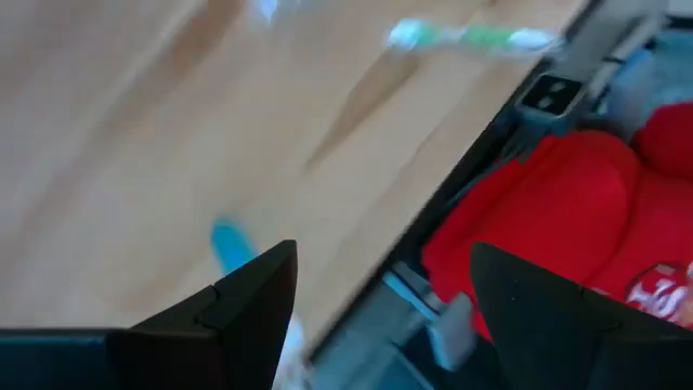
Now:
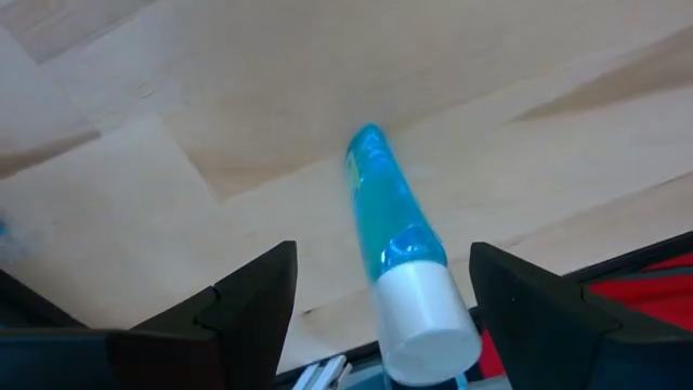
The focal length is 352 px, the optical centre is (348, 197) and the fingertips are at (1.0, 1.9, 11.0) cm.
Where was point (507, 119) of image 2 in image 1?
[303, 164]
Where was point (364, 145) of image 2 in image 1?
[220, 238]
